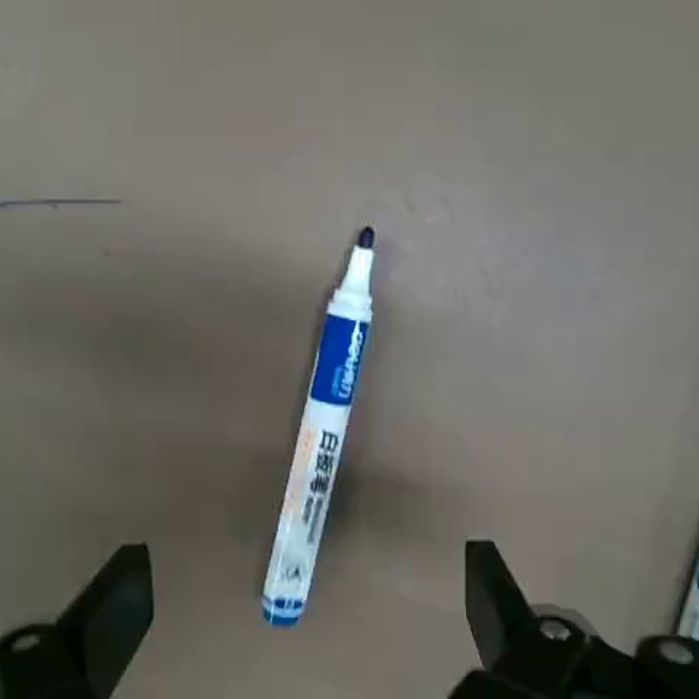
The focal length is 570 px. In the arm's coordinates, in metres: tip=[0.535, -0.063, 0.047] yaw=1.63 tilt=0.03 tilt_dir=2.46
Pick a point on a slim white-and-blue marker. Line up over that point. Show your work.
Slim white-and-blue marker: at (318, 437)
Spot straight below the gripper: (316, 507)
Offset right in the picture ≈ 0.001 m
Offset up in the picture ≈ 0.024 m
Picture right, in the arm's axes = (cos(yaw), sin(yaw)) = (cos(1.63), sin(1.63)) = (-0.059, 0.998)
Picture up, in the arm's axes = (-sin(yaw), cos(yaw)) = (-0.998, -0.059)
Move = offset right * picture right + offset up * picture up = 0.001 * (-0.059, 0.998) + 0.024 * (-0.998, -0.059) = (-0.024, 0.000) m
New position = tip + move = (0.535, -0.063) + (-0.024, 0.000) = (0.511, -0.063) m
Distance to move = sqrt((-0.024)^2 + 0.000^2) = 0.024 m
Lined up before the move (within 0.02 m)? 0.024 >= 0.02, so no
